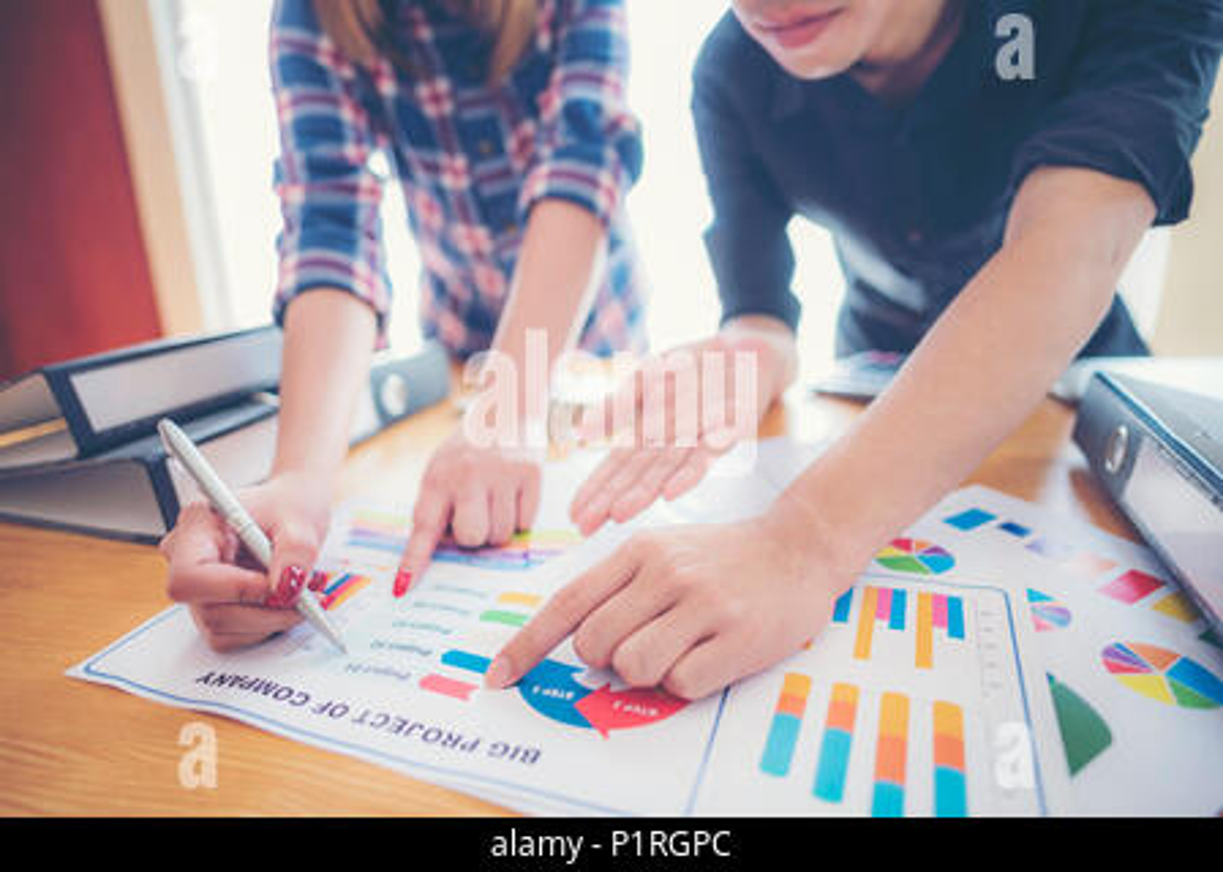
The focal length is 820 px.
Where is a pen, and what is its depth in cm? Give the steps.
Pixel: (238, 519)
Opposite edges: (162, 421), (347, 652)
Size in pixels = sqrt((347 - 162)**2 + (652 - 421)**2) = 296 px
True size ~ 12.5 cm
Distance from the camera = focal length * true size / size in pixels = 820 * 12.5 / 296 = 34.6 cm
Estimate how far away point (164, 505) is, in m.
0.406
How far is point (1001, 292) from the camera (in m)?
0.370
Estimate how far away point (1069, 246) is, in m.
0.364
